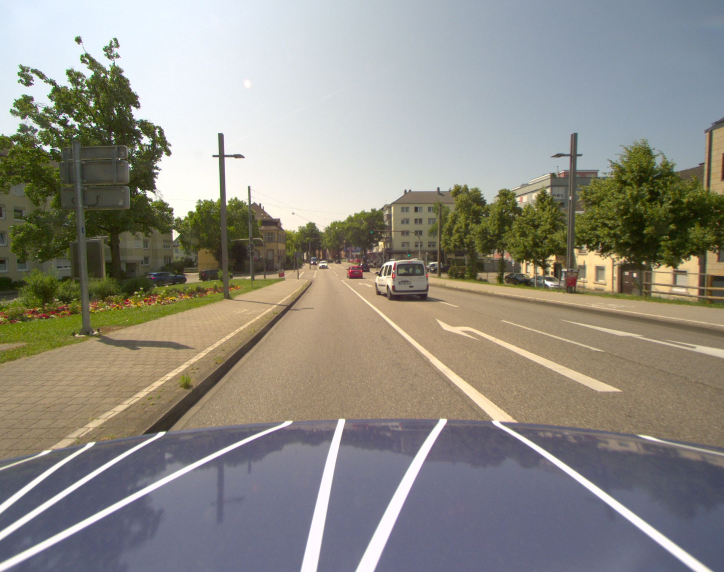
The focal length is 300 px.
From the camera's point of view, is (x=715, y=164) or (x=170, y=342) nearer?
(x=170, y=342)

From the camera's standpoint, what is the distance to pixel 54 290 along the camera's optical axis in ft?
31.8

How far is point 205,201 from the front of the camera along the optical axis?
1966 inches

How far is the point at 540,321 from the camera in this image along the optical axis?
30.5 feet

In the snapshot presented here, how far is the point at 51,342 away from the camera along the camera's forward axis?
590 centimetres

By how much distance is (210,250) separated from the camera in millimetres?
54752

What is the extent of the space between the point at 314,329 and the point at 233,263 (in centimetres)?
6022

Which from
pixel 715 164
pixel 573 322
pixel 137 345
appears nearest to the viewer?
pixel 137 345

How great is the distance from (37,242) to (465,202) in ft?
125

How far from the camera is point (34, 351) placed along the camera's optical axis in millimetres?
5146

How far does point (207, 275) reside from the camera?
126ft

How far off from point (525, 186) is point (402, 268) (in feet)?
251

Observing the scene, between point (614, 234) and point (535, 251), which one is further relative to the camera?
point (535, 251)

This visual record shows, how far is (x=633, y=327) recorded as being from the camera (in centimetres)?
868

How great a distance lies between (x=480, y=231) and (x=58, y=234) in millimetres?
33399

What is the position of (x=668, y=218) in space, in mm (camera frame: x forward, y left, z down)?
(13815, -13208, -2986)

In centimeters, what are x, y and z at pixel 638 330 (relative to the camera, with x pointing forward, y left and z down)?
(824, -701, 109)

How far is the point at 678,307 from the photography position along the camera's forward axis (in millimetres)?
10670

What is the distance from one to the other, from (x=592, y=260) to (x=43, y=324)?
40641mm

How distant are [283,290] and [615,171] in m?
19.5

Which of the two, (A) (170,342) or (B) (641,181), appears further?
(B) (641,181)

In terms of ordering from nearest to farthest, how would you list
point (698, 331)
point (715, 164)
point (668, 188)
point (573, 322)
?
point (698, 331), point (573, 322), point (668, 188), point (715, 164)

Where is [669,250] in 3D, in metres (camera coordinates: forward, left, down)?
(13.21, -12.60, -1.50)
